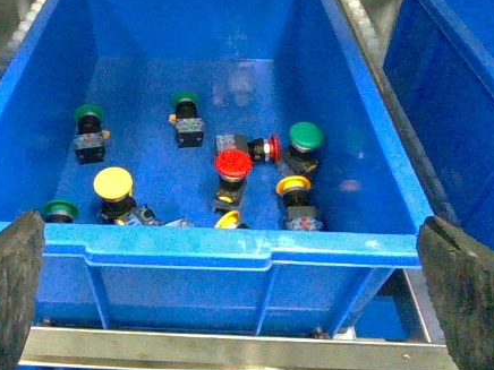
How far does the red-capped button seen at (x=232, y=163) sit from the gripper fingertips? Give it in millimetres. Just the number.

405

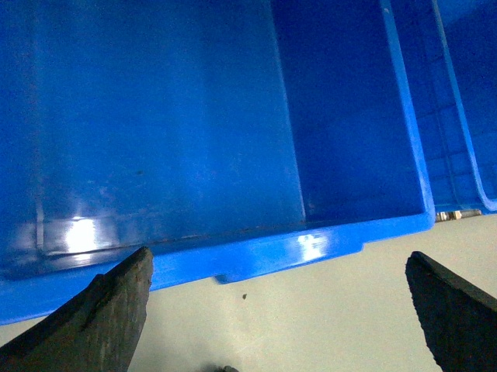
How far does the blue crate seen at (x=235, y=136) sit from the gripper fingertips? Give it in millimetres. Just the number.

300

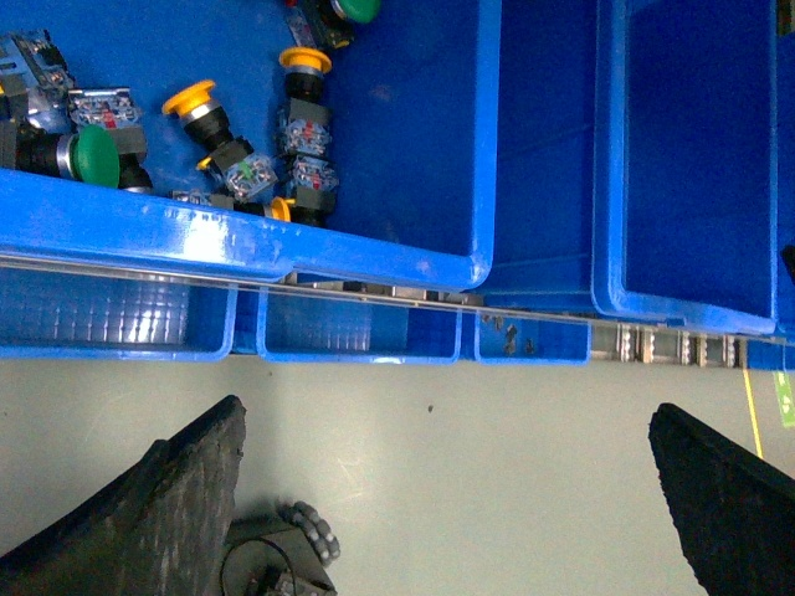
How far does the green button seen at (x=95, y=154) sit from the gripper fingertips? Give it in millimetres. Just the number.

257

